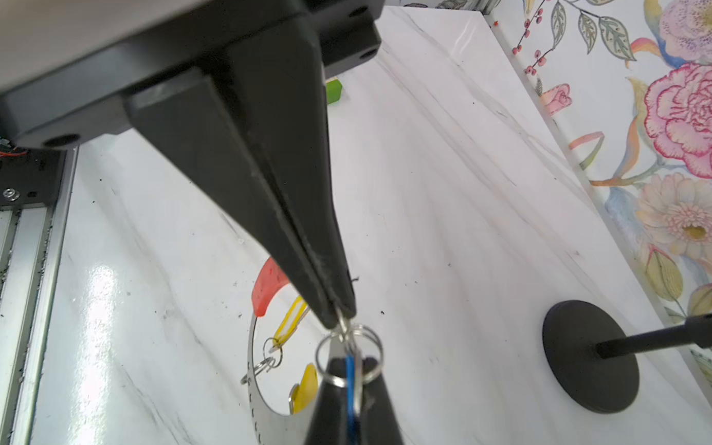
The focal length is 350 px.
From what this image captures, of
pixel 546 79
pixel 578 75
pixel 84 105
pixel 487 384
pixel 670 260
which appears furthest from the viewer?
pixel 546 79

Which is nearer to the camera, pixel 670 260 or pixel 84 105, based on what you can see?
pixel 84 105

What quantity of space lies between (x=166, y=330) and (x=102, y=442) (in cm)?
8.8

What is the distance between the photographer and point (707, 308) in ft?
1.592

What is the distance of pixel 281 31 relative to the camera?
72mm

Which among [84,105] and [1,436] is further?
[1,436]

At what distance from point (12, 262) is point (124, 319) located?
4.89 inches

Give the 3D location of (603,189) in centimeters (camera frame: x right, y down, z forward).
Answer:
(41.2, -5.5, 58.2)

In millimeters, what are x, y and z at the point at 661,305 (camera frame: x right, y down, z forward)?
(439, 108, 523)

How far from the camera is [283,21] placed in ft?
0.236

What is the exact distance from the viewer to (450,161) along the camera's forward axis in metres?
0.516

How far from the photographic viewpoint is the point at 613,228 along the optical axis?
0.558 m

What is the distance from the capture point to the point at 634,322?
48.0 cm

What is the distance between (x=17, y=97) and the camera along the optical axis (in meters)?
0.070

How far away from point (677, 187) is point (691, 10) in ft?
0.723

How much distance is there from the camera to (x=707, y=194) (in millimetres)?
462

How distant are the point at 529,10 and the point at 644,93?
0.277m
